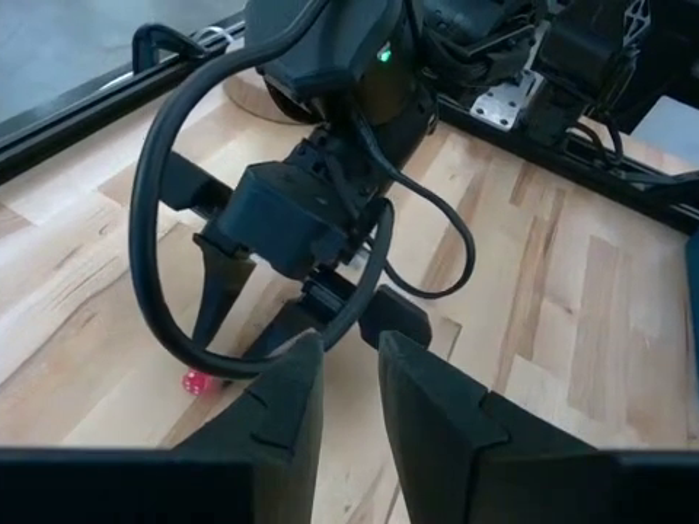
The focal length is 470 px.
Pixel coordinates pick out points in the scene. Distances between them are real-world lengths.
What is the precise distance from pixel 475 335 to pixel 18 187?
0.37 meters

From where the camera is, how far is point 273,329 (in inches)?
10.44

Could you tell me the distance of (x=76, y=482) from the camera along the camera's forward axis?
0.03m

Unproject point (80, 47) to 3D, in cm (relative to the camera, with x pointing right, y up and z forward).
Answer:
(-126.9, 101.6, 212.2)

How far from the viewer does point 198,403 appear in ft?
0.91

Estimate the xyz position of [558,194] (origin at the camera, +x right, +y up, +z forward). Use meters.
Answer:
(0.226, 0.074, 0.532)

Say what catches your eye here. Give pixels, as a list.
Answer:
- red die (195, 383)

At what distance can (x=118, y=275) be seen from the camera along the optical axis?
32.0 cm

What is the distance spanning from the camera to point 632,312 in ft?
1.43

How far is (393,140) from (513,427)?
0.701 feet

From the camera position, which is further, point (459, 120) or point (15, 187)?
point (459, 120)

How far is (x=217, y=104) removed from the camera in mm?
487

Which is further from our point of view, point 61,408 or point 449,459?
point 61,408

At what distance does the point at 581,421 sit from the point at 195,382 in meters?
0.27

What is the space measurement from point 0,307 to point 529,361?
37.1cm

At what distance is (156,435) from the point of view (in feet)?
0.85

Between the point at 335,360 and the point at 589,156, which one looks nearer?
the point at 335,360

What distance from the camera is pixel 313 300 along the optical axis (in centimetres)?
26.0
